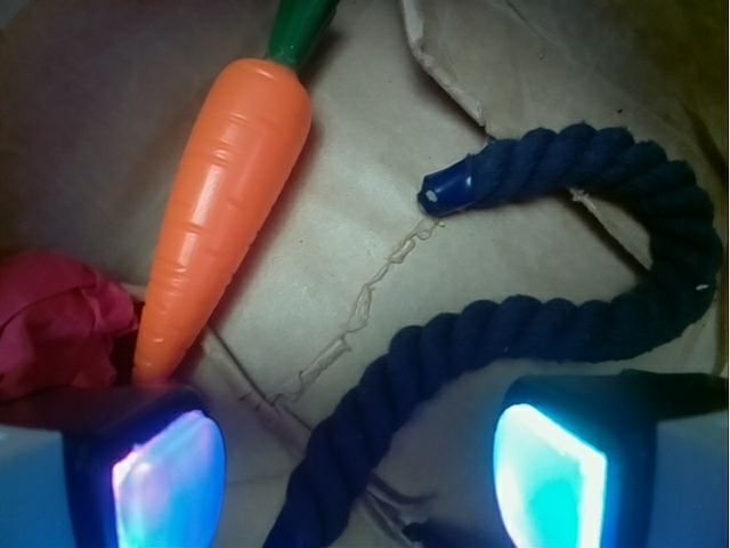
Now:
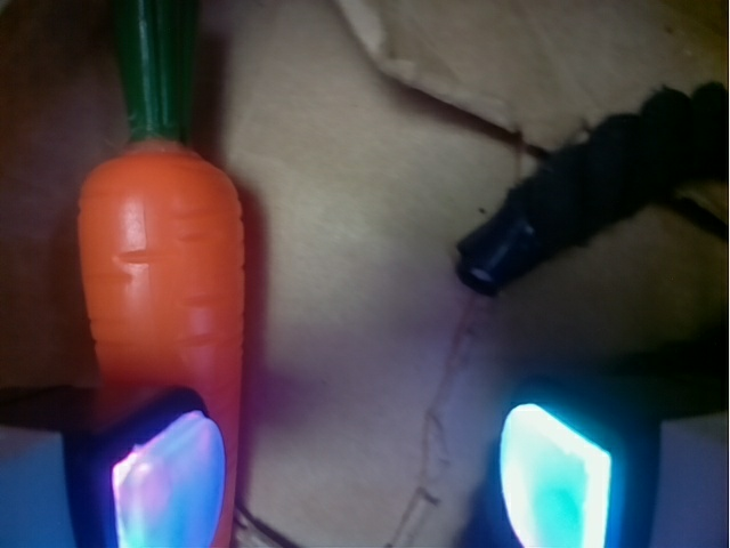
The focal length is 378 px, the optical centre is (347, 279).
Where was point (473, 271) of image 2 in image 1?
[427, 192]
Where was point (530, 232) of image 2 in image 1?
[469, 180]
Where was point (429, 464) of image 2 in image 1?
[353, 320]
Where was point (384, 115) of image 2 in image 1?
[406, 93]
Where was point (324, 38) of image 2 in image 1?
[386, 36]
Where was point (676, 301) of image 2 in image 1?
[560, 276]
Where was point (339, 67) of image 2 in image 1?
[389, 56]
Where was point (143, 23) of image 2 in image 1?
out of view
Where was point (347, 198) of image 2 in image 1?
[364, 132]
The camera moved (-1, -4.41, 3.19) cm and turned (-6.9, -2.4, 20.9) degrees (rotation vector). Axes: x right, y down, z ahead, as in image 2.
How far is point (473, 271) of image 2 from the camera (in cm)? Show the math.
Same point in image 1: (427, 192)
Lens distortion: small
Without the rotation = (427, 192) rotated by (6.9, 2.4, -20.9) degrees = (400, 115)
Disparity in y = 115 - 271 = -156 px
Pixels from centre = 115 - 279 = -164 px
Depth = (focal length * move down - pixels from centre * move ahead) / disparity = (378 * (-4.41) - (-164) * 3.19) / (-156) = (-1666.98 - (-523.16)) / (-156) = -1143.82 / (-156) = 7.3 cm
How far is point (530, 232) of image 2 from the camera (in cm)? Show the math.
Same point in image 1: (469, 180)
Lens distortion: small
Without the rotation = (469, 180) rotated by (6.9, 2.4, -20.9) degrees = (438, 86)
Disparity in y = 86 - 232 = -146 px
Pixels from centre = 86 - 279 = -193 px
Depth = (focal length * move down - pixels from centre * move ahead) / disparity = (378 * (-4.41) - (-193) * 3.19) / (-146) = (-1666.98 - (-615.67)) / (-146) = -1051.31 / (-146) = 7.2 cm
